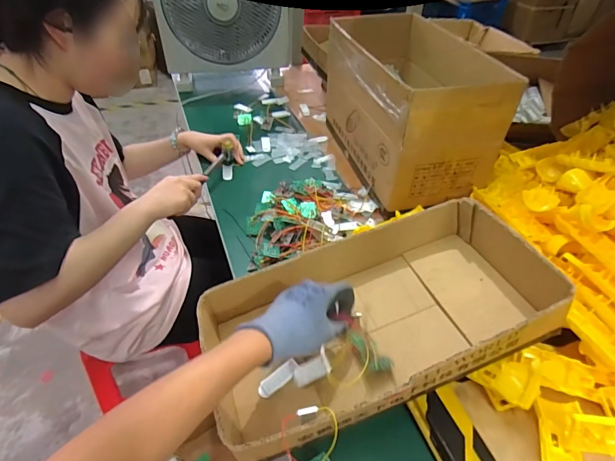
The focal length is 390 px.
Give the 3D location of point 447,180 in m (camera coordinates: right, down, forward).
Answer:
(0.258, -0.091, 0.714)

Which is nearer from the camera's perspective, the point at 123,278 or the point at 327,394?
the point at 327,394

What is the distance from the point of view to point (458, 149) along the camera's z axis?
67.5 centimetres

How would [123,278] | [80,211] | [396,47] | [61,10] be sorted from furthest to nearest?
1. [396,47]
2. [123,278]
3. [80,211]
4. [61,10]

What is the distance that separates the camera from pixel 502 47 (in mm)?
1477

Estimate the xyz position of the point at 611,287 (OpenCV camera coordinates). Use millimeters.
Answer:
(407, 77, 522)

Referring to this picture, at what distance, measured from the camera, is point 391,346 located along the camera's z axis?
51.0cm

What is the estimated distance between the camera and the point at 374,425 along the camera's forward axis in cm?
47.0

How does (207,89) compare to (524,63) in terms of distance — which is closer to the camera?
(524,63)

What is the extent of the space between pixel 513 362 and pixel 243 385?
0.339 m

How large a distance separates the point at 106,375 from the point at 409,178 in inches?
31.66

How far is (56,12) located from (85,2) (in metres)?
0.049

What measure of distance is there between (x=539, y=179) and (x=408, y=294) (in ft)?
1.419

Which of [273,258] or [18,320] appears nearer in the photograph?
[18,320]

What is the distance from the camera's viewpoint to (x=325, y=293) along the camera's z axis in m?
0.458

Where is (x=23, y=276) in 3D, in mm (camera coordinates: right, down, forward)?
(-395, 64, 533)

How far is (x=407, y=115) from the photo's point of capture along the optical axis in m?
0.612

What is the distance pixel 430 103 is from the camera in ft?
1.986

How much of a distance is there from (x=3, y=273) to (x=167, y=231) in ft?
1.338

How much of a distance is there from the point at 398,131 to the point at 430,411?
1.375 ft

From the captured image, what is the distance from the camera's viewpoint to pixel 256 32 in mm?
1182

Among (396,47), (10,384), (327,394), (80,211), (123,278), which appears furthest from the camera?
(10,384)

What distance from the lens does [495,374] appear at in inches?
18.95
